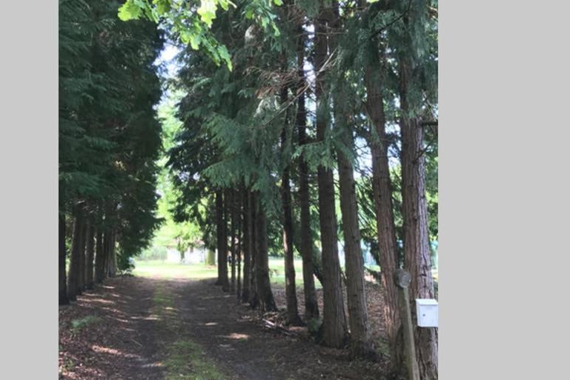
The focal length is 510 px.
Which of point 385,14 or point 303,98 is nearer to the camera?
point 385,14

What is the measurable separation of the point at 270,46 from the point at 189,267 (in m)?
46.7

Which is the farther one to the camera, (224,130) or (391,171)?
(391,171)

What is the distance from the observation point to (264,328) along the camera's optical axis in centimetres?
1378

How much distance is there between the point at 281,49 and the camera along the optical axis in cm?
1001

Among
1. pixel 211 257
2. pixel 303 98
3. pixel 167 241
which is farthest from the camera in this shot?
pixel 167 241

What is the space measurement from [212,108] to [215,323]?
6.42m

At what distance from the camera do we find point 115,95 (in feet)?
40.3

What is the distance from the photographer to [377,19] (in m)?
6.52

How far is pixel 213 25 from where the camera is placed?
11881 mm

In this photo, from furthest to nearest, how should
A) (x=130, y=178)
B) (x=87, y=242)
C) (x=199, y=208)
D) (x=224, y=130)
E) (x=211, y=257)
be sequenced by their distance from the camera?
(x=211, y=257)
(x=199, y=208)
(x=87, y=242)
(x=130, y=178)
(x=224, y=130)

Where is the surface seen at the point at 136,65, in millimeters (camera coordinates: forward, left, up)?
(13244, 3922, 3284)

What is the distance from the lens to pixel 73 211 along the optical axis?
13.8 m

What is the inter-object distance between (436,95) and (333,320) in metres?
5.77

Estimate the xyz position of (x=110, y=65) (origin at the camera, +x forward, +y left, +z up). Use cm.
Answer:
(1207, 421, 300)

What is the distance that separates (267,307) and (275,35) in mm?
11162

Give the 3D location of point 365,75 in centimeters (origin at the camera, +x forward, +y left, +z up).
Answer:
(718, -110, 159)

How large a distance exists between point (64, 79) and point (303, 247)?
276 inches

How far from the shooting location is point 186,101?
1533 centimetres

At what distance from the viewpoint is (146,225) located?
75.4ft

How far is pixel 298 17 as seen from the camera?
9.73 metres

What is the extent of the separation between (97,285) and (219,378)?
57.2 ft

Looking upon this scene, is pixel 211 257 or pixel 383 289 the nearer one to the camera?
pixel 383 289
